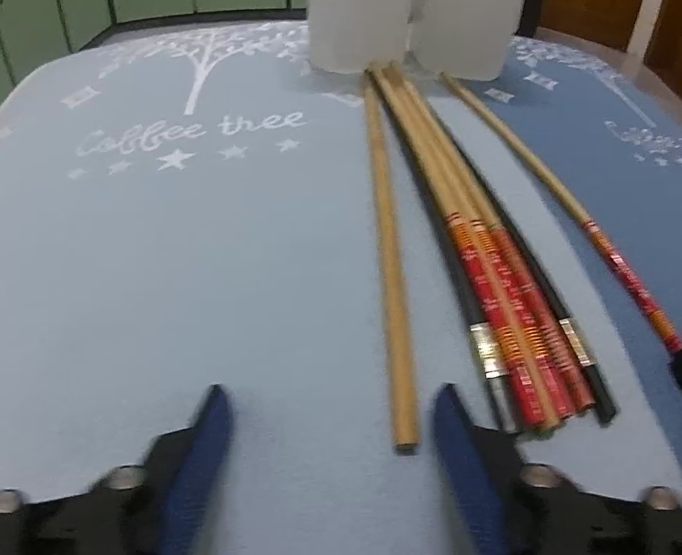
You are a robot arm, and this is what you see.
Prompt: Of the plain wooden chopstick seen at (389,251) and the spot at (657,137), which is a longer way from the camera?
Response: The spot at (657,137)

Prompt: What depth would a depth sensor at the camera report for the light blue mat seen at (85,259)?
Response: 6.1 inches

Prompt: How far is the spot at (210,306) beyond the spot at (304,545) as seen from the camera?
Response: 1.8 inches

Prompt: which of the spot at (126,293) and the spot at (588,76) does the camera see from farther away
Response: The spot at (588,76)

